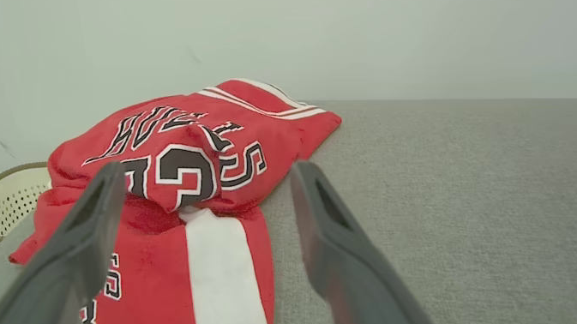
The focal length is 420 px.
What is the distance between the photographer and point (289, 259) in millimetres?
266

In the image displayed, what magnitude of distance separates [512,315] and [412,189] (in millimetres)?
106

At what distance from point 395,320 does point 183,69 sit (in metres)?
0.64

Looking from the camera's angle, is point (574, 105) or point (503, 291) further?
point (574, 105)

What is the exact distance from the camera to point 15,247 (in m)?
0.30

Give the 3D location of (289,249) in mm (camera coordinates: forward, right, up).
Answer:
(273, -1, -54)

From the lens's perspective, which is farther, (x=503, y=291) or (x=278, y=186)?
(x=278, y=186)

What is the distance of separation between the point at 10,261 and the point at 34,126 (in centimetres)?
55.1

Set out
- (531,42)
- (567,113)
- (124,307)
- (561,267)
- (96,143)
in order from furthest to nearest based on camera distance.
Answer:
(531,42) > (567,113) > (96,143) > (561,267) > (124,307)

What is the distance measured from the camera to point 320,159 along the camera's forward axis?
363 millimetres

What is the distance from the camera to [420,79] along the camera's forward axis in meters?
0.65

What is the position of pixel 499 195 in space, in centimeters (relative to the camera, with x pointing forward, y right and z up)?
(31.3, 13.7, -2.1)

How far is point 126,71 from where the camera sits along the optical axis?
2.180 feet

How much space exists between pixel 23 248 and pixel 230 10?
0.46 meters

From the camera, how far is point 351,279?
0.08m

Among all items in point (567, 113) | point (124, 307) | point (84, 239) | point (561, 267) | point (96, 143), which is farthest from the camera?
point (567, 113)

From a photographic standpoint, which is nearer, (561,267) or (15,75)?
(561,267)

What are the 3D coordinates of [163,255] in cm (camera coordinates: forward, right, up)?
(22.9, -7.0, -5.3)

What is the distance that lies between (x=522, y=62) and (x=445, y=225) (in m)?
0.44

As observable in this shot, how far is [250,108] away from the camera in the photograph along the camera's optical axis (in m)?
0.38

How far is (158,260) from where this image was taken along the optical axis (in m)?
0.23

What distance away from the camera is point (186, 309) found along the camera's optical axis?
0.22m

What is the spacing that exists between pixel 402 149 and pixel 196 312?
0.23 meters
